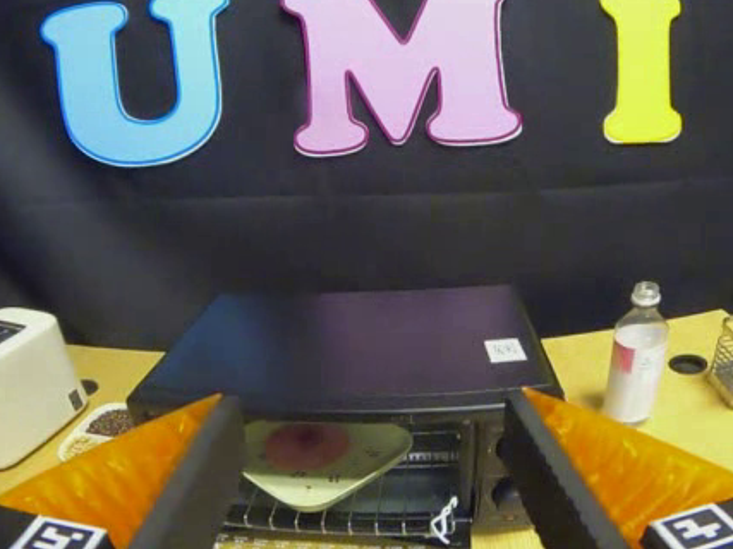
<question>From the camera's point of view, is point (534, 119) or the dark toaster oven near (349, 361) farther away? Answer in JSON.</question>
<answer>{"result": "point (534, 119)"}</answer>
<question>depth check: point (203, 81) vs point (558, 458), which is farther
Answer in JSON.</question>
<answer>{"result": "point (203, 81)"}</answer>
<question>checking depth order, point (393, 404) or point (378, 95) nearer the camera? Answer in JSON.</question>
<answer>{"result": "point (393, 404)"}</answer>
